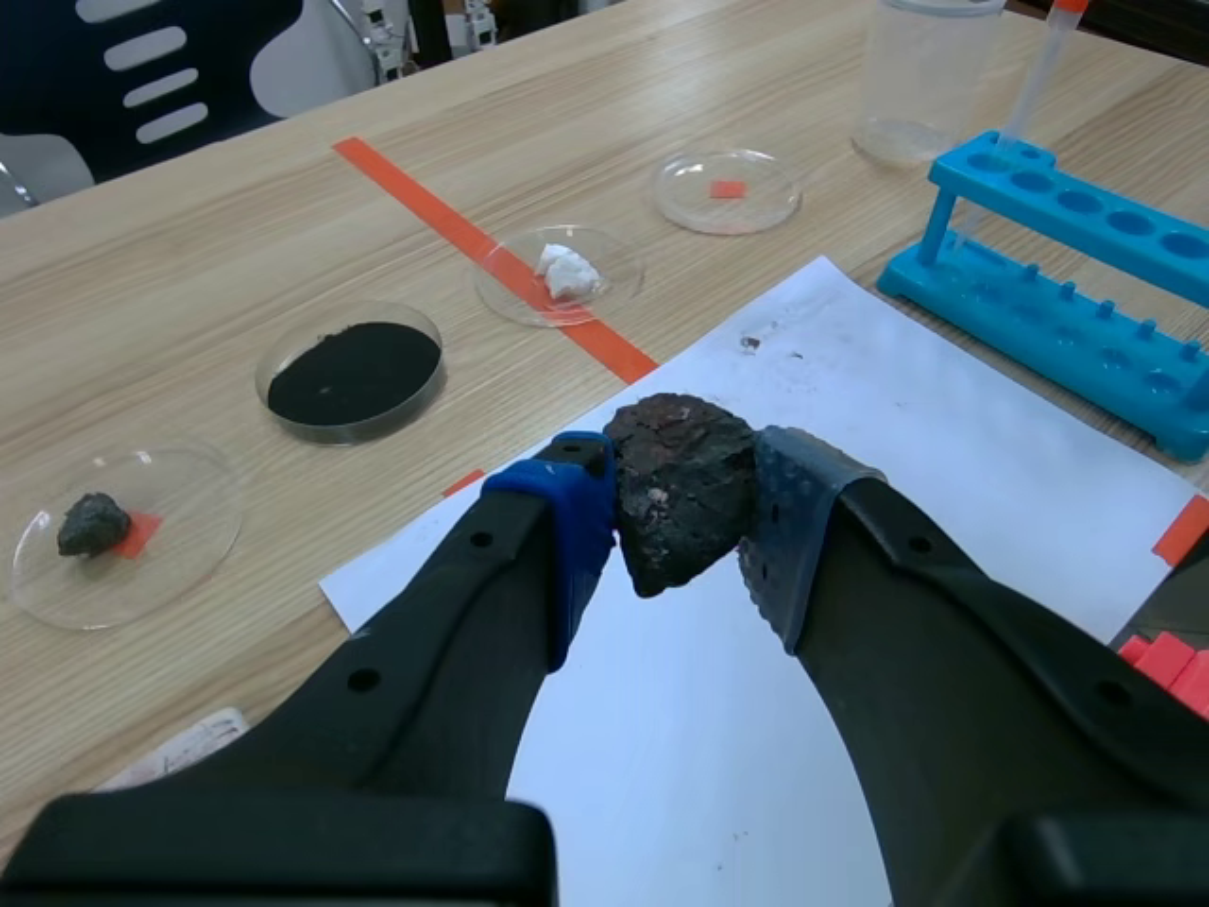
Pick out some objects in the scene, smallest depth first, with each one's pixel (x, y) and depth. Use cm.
red plastic part: [1168, 656]; 21.4 cm
red plastic part: [1134, 649]; 22.2 cm
white paper sheet: [677, 754]; 23.9 cm
petri dish: [184, 501]; 31.2 cm
blue test tube rack: [1155, 380]; 32.2 cm
petri dish: [363, 371]; 35.6 cm
black powder: [363, 371]; 35.6 cm
white cotton piece: [567, 274]; 38.5 cm
petri dish: [620, 267]; 40.9 cm
clear plastic cup: [924, 61]; 42.2 cm
petri dish: [741, 191]; 45.3 cm
black chair: [55, 78]; 88.6 cm

